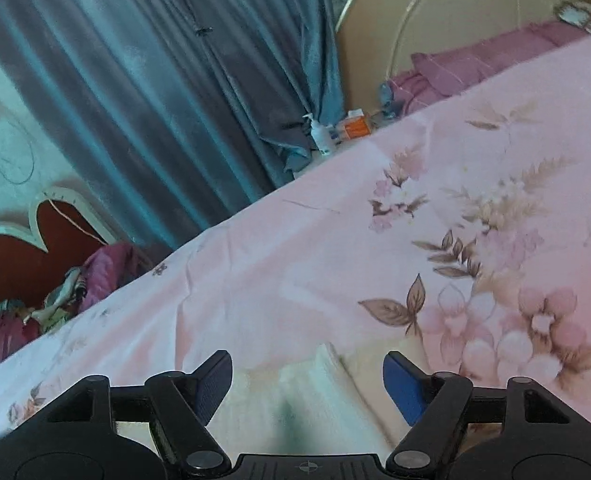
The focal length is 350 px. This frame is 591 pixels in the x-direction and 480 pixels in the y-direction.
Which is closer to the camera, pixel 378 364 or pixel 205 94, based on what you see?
pixel 378 364

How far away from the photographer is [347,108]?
1361 millimetres

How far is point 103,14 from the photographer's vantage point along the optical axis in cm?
102.5

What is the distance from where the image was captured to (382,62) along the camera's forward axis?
128.9cm

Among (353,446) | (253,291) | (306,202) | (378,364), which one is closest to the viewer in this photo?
(353,446)

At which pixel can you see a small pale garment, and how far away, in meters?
(333, 386), 0.202 meters

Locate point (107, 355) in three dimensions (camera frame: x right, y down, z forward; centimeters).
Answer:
(-22.2, 13.0, 35.7)

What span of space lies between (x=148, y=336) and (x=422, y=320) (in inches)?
10.81

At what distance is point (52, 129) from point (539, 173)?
5.423 ft

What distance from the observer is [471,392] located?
78 mm

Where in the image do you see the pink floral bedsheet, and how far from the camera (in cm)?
(451, 230), 25.1 cm

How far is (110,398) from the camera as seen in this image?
0.074 m

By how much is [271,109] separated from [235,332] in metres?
1.219

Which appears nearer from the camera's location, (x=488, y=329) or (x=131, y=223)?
(x=488, y=329)

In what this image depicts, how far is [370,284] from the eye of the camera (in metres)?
0.257

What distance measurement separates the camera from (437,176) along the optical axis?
0.302 meters

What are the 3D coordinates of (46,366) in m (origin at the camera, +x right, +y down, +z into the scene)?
(-0.396, 0.187, 0.427)

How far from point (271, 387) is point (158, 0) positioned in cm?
137.7

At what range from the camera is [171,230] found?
5.032 feet
